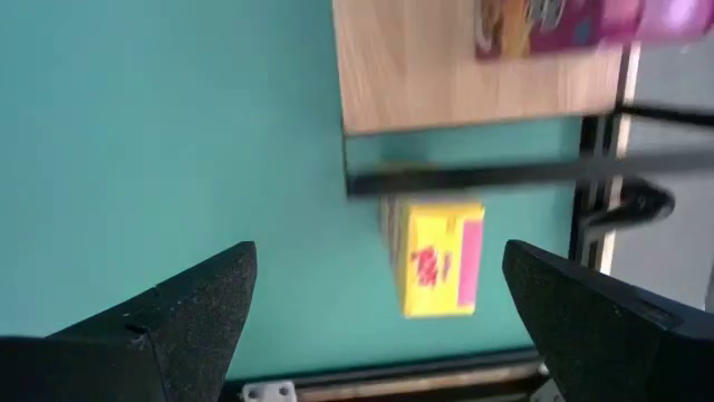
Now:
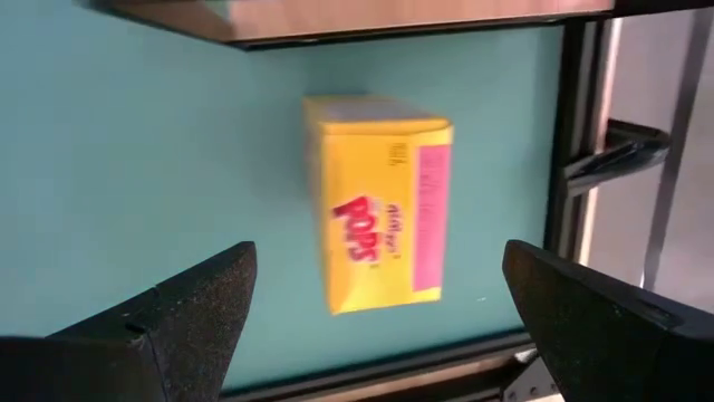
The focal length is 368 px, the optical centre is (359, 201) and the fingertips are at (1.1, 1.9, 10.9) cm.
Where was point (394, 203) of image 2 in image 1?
[448, 252]
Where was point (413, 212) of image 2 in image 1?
[459, 258]
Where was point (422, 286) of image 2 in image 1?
[463, 303]
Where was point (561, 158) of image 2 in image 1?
[581, 210]
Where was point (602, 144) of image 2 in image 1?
[617, 200]
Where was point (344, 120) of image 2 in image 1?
[420, 206]
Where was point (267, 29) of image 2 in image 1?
[364, 124]
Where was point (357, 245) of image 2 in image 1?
[424, 276]
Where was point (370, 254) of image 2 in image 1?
[432, 281]
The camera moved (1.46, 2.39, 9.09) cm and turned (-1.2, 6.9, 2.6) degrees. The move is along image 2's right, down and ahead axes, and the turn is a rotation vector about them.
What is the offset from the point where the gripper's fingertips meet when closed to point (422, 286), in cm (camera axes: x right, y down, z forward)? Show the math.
Match in image 1: (463, 303)
Lens distortion: small
Without the rotation = (463, 303) rotated by (1.2, -6.9, -2.6) degrees = (420, 288)
Shift in x = 420 - 422 = -2 px, too small to triangulate
Depth by eye ~ 14.2 cm
Right of the camera = (x - centre x) * depth / focal length = (422 - 359) * 14.2 / 368 = 2.4 cm
Down from the camera = (y - centre y) * depth / focal length = (286 - 201) * 14.2 / 368 = 3.3 cm
Offset = (right, down, depth) - fingertips = (2.4, 3.3, 14.2) - (1.1, 1.9, 10.9) = (1.3, 1.4, 3.3) cm
Would closing now pinch that exact spot? no
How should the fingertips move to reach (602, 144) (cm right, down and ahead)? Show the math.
Match in image 1: (617, 200)
Lens distortion: small
Without the rotation = (617, 200) rotated by (1.2, -6.9, -2.6) degrees = (555, 183)
Shift in x = 555 - 602 = -47 px
Pixels from centre = 555 - 359 = 196 px
Depth = (focal length * move right - pixels from centre * move ahead) / shift = (368 * 1.46 - 196 * 9.09) / (-47) = (537.28 - 1781.64) / (-47) = -1244.36 / (-47) = 26.5 cm
Right of the camera ~ 17.8 cm
Down from the camera ~ -4.2 cm
Offset = (right, down, depth) - fingertips = (17.8, -4.2, 26.5) - (1.1, 1.9, 10.9) = (16.7, -6.1, 15.6) cm
Would closing now pinch that exact spot? no
